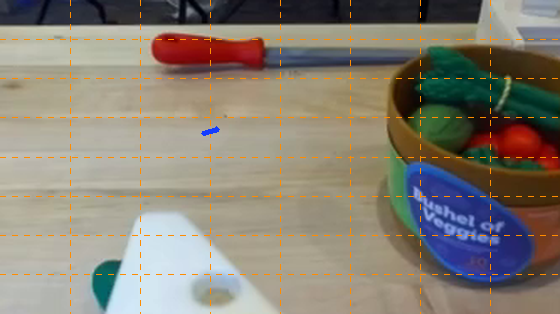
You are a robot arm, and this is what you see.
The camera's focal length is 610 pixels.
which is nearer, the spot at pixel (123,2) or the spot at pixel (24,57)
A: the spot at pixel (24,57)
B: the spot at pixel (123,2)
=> A
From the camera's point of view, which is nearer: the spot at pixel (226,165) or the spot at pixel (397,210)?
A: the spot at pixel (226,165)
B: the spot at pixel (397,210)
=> B
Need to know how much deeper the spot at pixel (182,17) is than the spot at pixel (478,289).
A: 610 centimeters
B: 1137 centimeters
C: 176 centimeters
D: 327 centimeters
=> C
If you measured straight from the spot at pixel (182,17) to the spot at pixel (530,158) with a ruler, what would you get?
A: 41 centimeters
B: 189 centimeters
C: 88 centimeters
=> B
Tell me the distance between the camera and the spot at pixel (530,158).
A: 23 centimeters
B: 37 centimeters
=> B
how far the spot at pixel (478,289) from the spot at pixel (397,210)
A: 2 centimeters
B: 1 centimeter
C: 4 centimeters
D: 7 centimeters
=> D
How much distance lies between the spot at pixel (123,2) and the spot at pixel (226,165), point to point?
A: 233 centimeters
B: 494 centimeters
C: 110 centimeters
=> A
